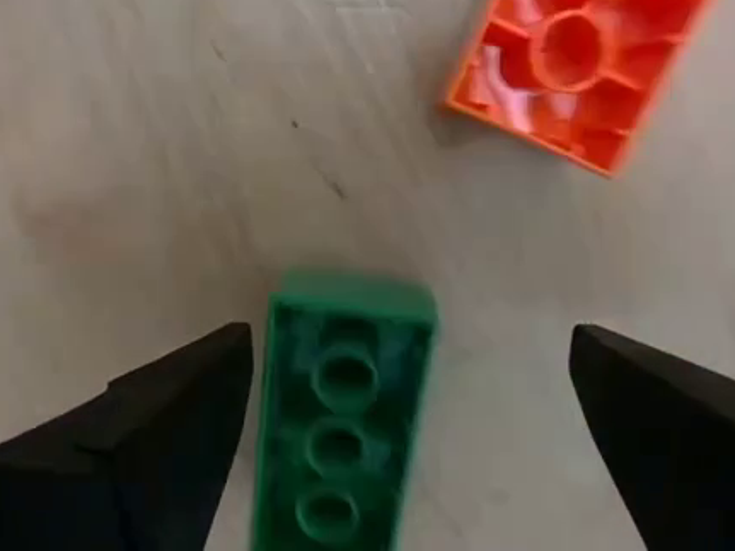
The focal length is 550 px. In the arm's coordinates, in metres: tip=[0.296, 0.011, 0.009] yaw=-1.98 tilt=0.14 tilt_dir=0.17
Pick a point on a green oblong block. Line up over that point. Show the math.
Green oblong block: at (338, 406)
Going straight down, the gripper lands at: (419, 341)
Error right in the picture ≈ -0.014 m
Error up in the picture ≈ -0.007 m
Picture right, in the arm's axes = (cos(yaw), sin(yaw)) = (cos(-1.98), sin(-1.98)) = (-0.398, -0.917)
Picture up, in the arm's axes = (-sin(yaw), cos(yaw)) = (0.917, -0.398)
Move = error right * picture right + error up * picture up = -0.014 * (-0.398, -0.917) + (-0.007) * (0.917, -0.398) = (-0.001, 0.016) m
New position = tip + move = (0.296, 0.011) + (-0.001, 0.016) = (0.295, 0.027) m
Length of the move = sqrt((-0.001)^2 + 0.016^2) = 0.016 m
Lined up before the move (within 0.02 m)? 0.016 < 0.02, so yes
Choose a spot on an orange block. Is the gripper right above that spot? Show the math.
Orange block: at (585, 43)
Going straight down, the gripper lands at: (419, 341)
Error right in the picture ≈ 0.024 m
Error up in the picture ≈ 0.054 m
Picture right, in the arm's axes = (cos(yaw), sin(yaw)) = (cos(-1.98), sin(-1.98)) = (-0.398, -0.917)
Picture up, in the arm's axes = (-sin(yaw), cos(yaw)) = (0.917, -0.398)
Move = error right * picture right + error up * picture up = 0.024 * (-0.398, -0.917) + 0.054 * (0.917, -0.398) = (0.040, -0.043) m
New position = tip + move = (0.296, 0.011) + (0.040, -0.043) = (0.336, -0.032) m
Length of the move = sqrt(0.040^2 + (-0.043)^2) = 0.059 m
Lined up (within 0.02 m)? 0.059 >= 0.02, so no
